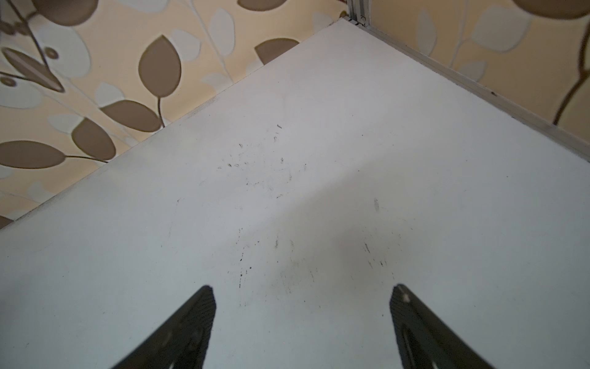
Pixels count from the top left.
What's farther from the viewpoint: the point at (103, 87) or the point at (209, 240)? Format: JSON
=> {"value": "point at (103, 87)"}
What's nearer the camera in this picture, the point at (501, 19) or the point at (156, 215)? Format: JSON
=> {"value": "point at (501, 19)"}
Am I right that the point at (334, 184) is closer to the camera than the point at (75, 28), or not? Format: JSON
=> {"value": true}
Give me the range from the camera to the point at (448, 41). Give it in centimeters. Format: JSON
=> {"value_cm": 32.6}
Can you estimate how far the point at (103, 87) is from the point at (156, 215)? Give it in centimeters. Format: JSON
=> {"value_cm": 27.7}
Work out how far the point at (209, 240) is from the point at (448, 41). Give it in centimeters. Format: JSON
=> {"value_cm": 45.6}
Please estimate how far the point at (75, 28) lies from the point at (334, 184). Give it in centimeters. Format: JSON
=> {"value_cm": 48.8}
